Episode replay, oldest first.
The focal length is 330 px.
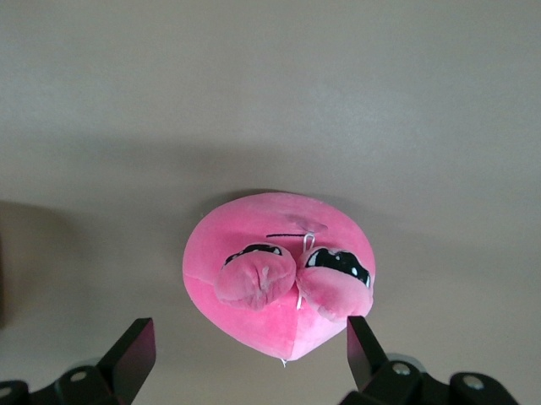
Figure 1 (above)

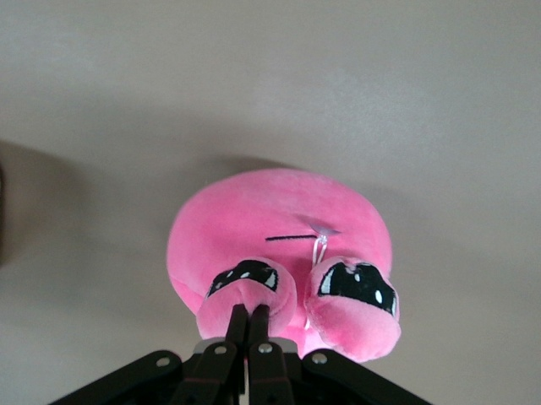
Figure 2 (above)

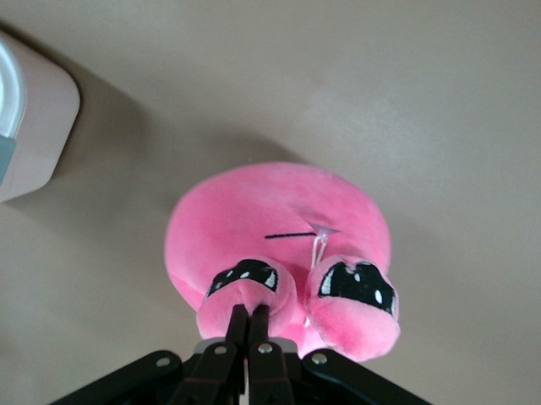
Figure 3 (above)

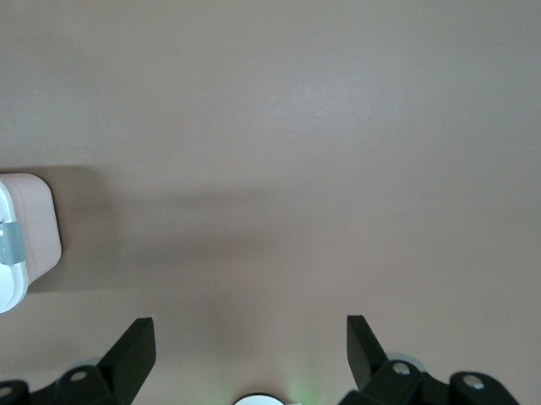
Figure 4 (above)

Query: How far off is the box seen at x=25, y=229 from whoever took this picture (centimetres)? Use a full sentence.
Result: The estimated depth of the box seen at x=25, y=229 from the camera is 53.4 cm.
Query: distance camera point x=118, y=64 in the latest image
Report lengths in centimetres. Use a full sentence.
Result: From where the picture was taken, point x=118, y=64 in the latest image is about 58.6 cm away.
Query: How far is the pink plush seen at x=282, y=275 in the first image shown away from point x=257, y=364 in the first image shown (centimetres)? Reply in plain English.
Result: Straight-line distance, the pink plush seen at x=282, y=275 in the first image shown to point x=257, y=364 in the first image shown: 27.7 cm.
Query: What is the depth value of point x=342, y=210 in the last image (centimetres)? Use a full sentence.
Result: From the lens, point x=342, y=210 in the last image is about 63.0 cm away.
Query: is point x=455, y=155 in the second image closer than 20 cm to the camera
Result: No
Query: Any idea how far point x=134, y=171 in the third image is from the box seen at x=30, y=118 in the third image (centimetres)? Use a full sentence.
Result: The vector from point x=134, y=171 in the third image to the box seen at x=30, y=118 in the third image has a length of 14.9 cm.
